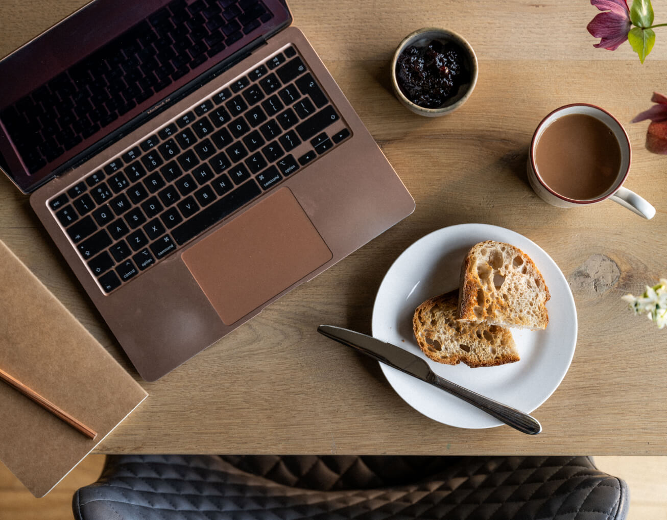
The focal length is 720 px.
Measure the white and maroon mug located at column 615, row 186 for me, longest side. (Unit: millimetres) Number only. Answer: 128
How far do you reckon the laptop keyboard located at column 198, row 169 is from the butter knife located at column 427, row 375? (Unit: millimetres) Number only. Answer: 282
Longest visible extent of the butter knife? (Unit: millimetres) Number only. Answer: 220
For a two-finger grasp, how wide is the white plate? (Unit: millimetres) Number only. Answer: 187
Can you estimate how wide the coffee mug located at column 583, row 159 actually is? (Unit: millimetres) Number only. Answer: 95
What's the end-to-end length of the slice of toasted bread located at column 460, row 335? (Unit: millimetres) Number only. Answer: 104
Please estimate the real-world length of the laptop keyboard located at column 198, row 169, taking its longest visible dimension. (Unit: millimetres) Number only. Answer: 269
